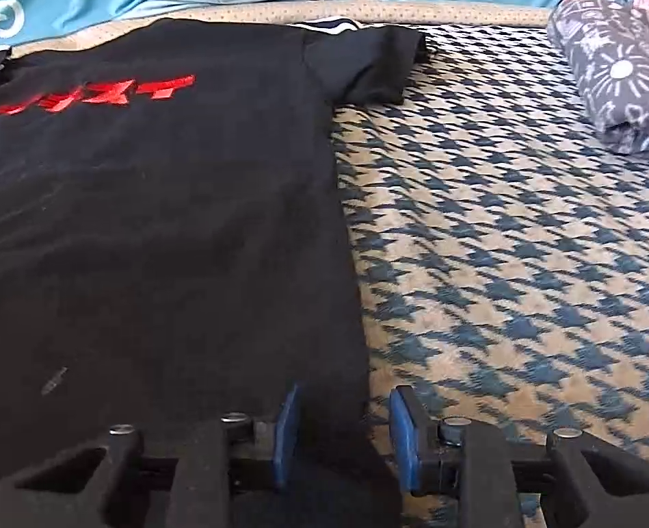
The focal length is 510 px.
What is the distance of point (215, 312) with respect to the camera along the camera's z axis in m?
0.201

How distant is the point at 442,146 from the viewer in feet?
1.031

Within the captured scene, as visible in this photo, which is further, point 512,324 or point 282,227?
point 282,227

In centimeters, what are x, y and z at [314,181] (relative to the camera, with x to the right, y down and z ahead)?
(-0.5, -4.2, 26.0)

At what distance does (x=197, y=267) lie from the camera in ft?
0.713

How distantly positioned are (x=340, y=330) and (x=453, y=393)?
48 millimetres

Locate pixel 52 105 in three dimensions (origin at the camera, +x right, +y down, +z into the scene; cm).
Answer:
(-21.9, -12.8, 35.5)

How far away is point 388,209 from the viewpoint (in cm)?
25.3

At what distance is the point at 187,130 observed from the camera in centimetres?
31.1

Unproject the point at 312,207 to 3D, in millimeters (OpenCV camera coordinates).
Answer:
(-6, -27, 245)

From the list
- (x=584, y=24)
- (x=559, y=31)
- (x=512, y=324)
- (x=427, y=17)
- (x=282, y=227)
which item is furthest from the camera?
(x=427, y=17)

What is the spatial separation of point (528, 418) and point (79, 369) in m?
0.168

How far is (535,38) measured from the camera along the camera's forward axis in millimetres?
474

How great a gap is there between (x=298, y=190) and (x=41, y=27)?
436 mm

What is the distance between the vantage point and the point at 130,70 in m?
0.380

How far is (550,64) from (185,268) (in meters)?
0.394

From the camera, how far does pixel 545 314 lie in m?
0.200

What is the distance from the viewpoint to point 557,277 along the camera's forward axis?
217 mm

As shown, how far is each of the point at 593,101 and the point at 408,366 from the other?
248mm

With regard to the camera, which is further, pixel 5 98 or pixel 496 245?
pixel 5 98

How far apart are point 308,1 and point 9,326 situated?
44.8cm

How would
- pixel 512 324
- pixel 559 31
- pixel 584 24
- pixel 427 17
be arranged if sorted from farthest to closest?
pixel 427 17, pixel 559 31, pixel 584 24, pixel 512 324

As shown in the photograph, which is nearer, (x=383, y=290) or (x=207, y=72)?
(x=383, y=290)
